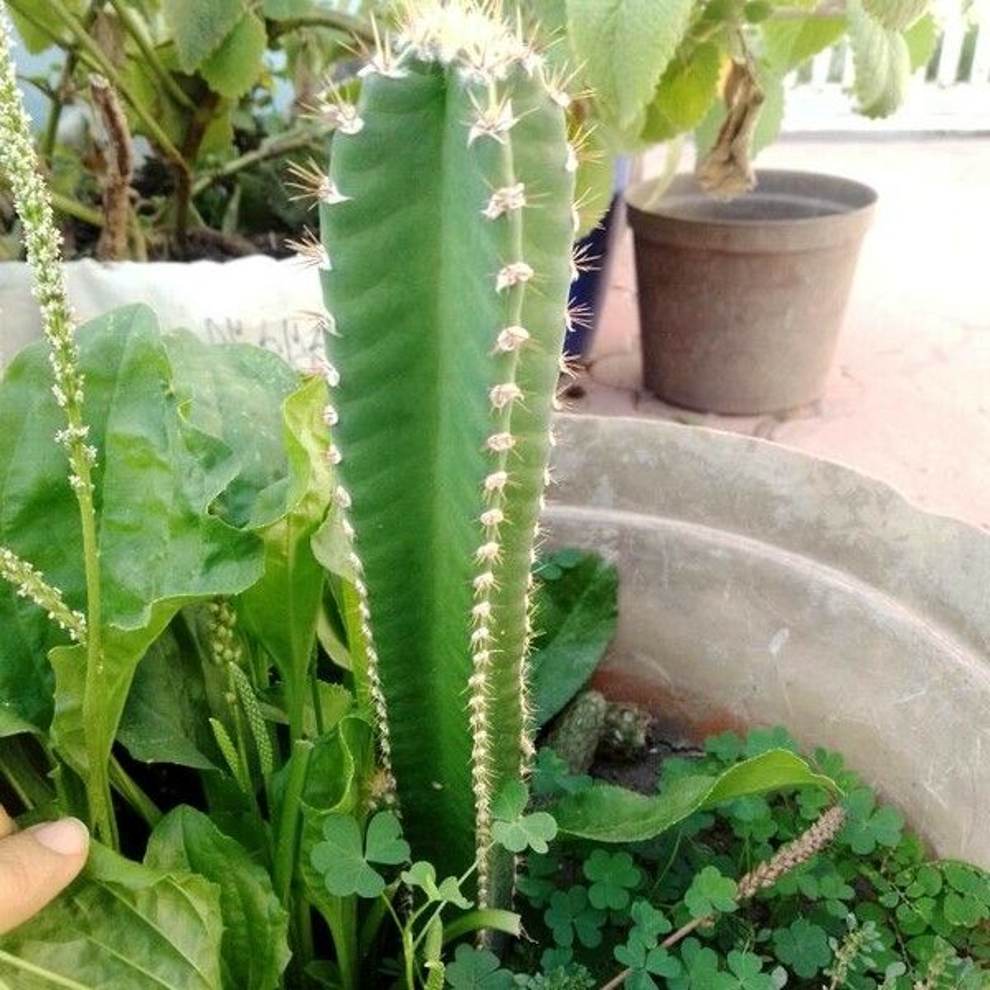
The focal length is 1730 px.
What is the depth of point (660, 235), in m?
1.421
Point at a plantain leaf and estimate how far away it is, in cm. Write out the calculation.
Position in the image: (677, 799)
Endpoints: (558, 825), (829, 779)
Apparent size = √((829 - 558)² + (825 - 779)²) = 275 px
Physical size ≈ 11.5 cm
Depth = focal length · physical size / apparent size = 1730 · 11.5 / 275 = 72.3 cm
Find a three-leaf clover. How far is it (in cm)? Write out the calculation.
Position in the image: (357, 853)
Endpoints: (320, 873), (400, 830)
Apparent size = √((400 - 320)² + (873 - 830)²) = 91 px
Physical size ≈ 3.5 cm
Depth = focal length · physical size / apparent size = 1730 · 3.5 / 91 = 66.5 cm
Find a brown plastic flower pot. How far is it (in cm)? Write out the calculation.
Position in the image: (746, 287)
Endpoints: (670, 400), (822, 175)
Apparent size = √((822 - 670)² + (400 - 175)²) = 272 px
Physical size ≈ 22.9 cm
Depth = focal length · physical size / apparent size = 1730 · 22.9 / 272 = 145.7 cm
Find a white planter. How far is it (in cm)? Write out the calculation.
Position in the image: (791, 608)
Endpoints: (560, 439), (989, 749)
Apparent size = √((989 - 560)² + (749 - 439)²) = 529 px
Physical size ≈ 26.3 cm
Depth = focal length · physical size / apparent size = 1730 · 26.3 / 529 = 86.0 cm
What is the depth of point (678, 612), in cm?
90.3
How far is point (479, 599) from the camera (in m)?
0.650
